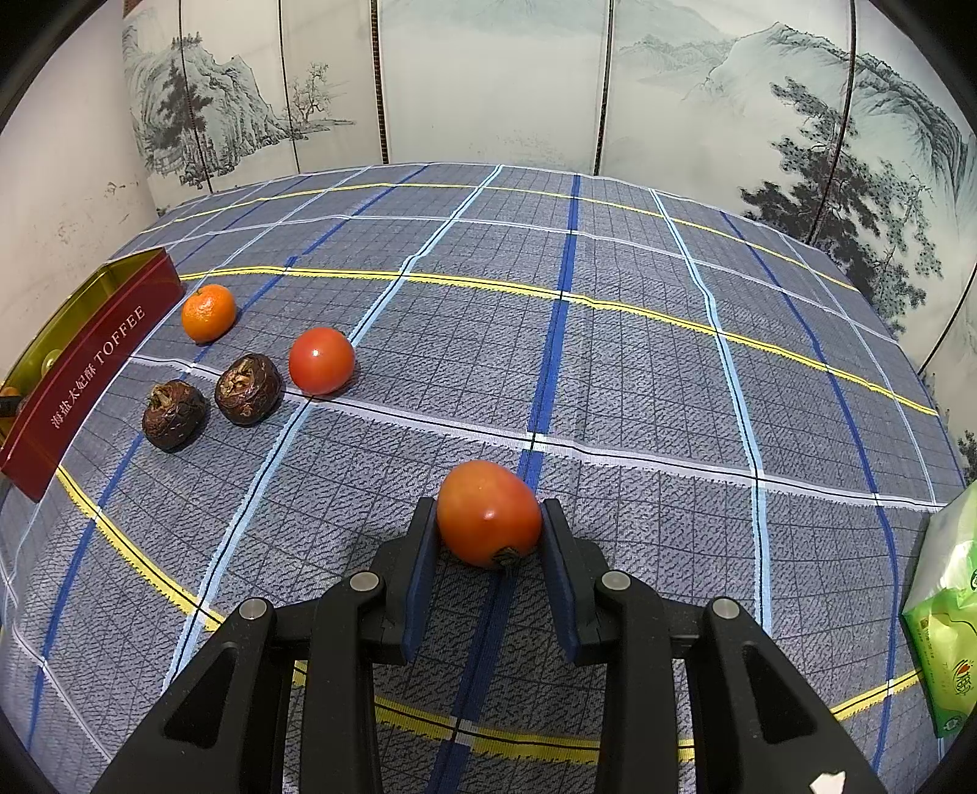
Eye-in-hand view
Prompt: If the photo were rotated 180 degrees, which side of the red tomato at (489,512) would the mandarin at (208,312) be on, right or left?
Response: right

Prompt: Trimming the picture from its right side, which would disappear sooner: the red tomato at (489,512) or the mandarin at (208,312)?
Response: the red tomato

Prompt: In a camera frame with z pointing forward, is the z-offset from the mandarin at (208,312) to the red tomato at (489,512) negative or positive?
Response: negative

